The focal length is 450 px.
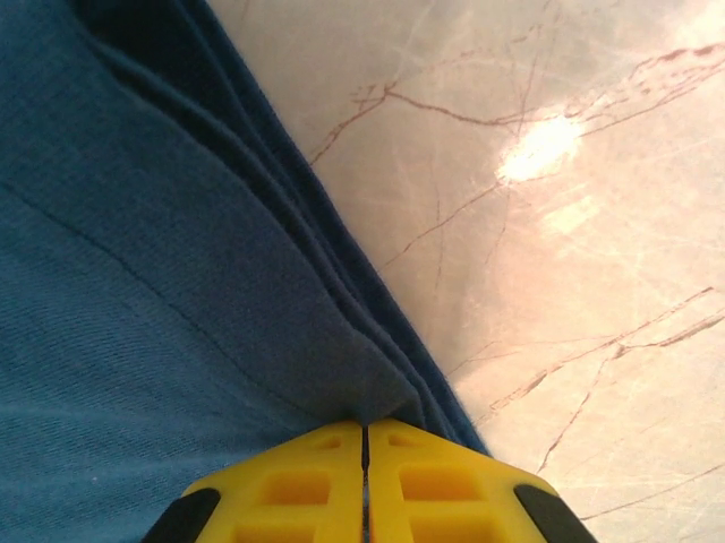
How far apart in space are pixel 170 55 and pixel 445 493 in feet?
0.243

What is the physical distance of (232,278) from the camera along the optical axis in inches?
2.62

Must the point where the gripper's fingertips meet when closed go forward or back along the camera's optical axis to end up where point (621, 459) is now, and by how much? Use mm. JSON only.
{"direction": "forward", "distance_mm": 20}

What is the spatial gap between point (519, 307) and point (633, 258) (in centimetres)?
2.1

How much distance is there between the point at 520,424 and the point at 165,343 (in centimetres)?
7.8

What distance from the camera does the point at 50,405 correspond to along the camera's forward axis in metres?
0.081

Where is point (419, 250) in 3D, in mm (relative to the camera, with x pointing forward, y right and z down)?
(73, 10, -4)

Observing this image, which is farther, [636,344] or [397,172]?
[636,344]

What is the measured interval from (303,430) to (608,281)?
6.4cm

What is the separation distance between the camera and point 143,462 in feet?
0.307

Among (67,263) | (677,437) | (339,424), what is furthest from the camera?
(677,437)

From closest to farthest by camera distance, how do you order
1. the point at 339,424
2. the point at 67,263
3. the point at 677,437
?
the point at 67,263 < the point at 339,424 < the point at 677,437

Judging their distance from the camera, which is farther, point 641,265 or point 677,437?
point 677,437

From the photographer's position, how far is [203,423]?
8.7 centimetres

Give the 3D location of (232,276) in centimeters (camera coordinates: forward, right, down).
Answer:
(6.6, -1.8, 0.1)

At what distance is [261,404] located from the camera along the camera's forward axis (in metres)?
0.083

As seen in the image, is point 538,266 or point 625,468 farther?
point 625,468

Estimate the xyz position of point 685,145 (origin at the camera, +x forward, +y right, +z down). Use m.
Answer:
(0.065, 0.048, -0.019)

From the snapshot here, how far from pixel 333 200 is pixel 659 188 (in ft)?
0.166

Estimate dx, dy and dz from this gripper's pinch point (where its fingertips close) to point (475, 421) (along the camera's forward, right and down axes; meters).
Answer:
(0.007, 0.025, -0.001)

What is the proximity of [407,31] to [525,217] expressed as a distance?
0.033 metres

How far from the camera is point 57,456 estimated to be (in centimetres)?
9.0

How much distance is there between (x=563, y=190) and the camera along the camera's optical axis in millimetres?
68

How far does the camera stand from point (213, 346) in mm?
73

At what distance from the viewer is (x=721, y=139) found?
0.064 metres

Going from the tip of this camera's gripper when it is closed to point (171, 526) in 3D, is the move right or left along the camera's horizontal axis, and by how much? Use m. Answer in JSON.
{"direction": "left", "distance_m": 0.025}

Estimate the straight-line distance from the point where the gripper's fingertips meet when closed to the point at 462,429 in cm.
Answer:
2.3
